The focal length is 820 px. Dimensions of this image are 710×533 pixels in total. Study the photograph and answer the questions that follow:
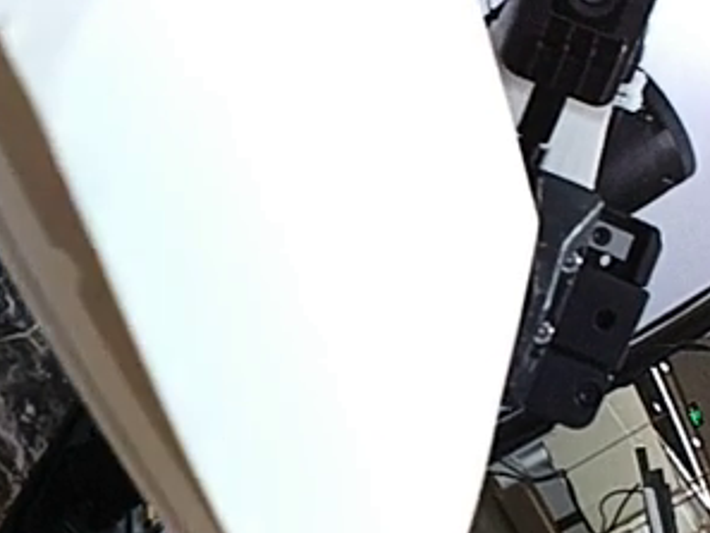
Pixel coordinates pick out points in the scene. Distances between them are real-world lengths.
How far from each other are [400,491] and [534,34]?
0.543ft

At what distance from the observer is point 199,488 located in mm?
66

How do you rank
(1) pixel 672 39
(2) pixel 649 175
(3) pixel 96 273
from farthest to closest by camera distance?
1. (1) pixel 672 39
2. (2) pixel 649 175
3. (3) pixel 96 273

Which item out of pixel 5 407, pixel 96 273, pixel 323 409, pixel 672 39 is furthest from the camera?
pixel 672 39

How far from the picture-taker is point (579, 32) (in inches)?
8.67

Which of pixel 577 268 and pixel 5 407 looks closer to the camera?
pixel 577 268

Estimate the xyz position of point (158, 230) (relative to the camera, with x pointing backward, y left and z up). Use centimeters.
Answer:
(-6.4, 1.6, 0.3)

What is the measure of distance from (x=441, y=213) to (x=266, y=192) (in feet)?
0.154

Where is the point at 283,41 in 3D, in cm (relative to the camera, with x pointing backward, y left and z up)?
(-8.5, 0.7, 2.4)

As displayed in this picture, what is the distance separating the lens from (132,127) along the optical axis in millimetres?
63

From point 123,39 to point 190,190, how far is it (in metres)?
0.014

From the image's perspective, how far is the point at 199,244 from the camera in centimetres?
6.8

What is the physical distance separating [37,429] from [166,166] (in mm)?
571

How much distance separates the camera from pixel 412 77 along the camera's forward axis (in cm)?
11.9

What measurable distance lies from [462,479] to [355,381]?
0.033 metres

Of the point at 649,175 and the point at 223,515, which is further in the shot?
the point at 649,175

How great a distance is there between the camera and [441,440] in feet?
0.347

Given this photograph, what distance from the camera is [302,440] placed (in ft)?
0.254

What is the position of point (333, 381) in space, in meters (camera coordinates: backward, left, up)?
(-0.084, 0.002, -0.012)

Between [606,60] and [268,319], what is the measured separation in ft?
0.585

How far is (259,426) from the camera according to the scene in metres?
0.072

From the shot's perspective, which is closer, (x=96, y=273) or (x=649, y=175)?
(x=96, y=273)

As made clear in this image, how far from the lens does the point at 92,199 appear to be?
5.9cm
